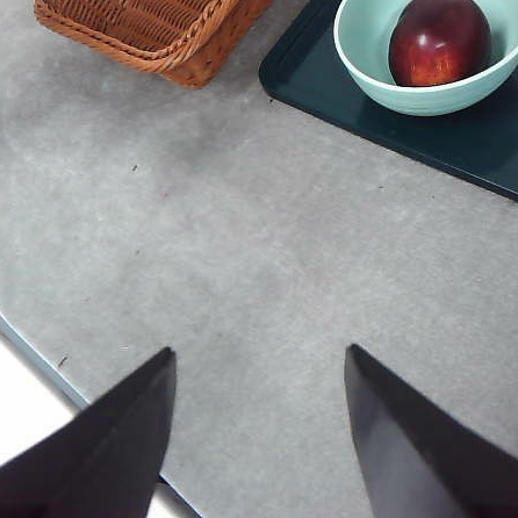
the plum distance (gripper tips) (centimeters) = 26.5
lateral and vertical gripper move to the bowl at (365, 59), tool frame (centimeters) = 7.3 to the right, then 5.6 up
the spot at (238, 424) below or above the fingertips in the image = below
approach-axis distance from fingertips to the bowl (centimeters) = 27.3
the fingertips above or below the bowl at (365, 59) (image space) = below
